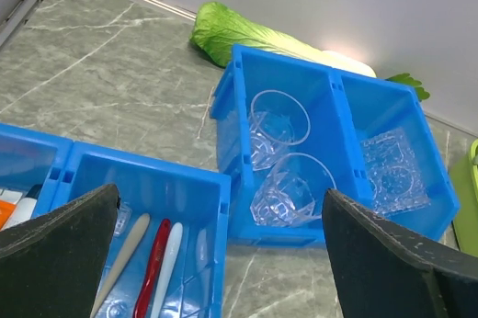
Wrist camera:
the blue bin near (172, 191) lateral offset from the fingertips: Left by 0.06 meters
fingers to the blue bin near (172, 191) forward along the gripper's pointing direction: 0.12 meters
